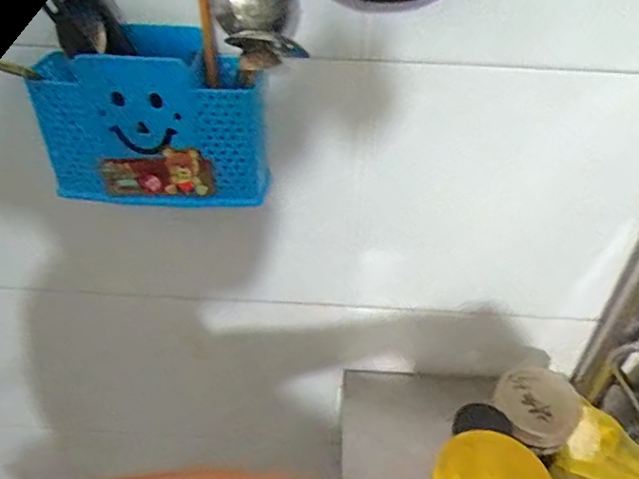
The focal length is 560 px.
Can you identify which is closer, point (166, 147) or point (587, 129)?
point (166, 147)

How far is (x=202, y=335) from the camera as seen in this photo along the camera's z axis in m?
0.69

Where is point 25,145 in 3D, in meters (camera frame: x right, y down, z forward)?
(-0.260, -0.083, 0.491)

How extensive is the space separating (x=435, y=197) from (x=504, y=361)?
10.43 inches

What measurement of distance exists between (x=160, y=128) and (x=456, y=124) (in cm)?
25.4

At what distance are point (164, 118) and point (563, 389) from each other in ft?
1.57

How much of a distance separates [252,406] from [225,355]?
92 millimetres

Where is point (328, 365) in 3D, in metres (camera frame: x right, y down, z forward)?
(0.011, 0.160, 0.706)

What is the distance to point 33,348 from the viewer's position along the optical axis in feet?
2.33

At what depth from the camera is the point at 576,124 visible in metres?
0.50

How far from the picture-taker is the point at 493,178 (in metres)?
0.54

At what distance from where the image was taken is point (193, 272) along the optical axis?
614mm

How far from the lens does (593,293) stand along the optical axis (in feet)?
2.02

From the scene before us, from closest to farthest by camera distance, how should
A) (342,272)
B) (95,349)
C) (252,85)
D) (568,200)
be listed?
(252,85) → (568,200) → (342,272) → (95,349)

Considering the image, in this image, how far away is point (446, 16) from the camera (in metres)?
0.42

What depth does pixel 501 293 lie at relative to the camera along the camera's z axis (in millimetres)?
633

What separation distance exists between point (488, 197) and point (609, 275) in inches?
6.73

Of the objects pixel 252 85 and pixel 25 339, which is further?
pixel 25 339

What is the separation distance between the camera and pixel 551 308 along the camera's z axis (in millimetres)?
636

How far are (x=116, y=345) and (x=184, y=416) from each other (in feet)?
0.47

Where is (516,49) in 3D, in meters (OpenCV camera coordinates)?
(0.165, -0.158, 0.465)

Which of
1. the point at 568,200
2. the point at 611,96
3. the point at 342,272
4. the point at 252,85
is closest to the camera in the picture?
the point at 252,85

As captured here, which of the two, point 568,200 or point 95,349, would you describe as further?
point 95,349
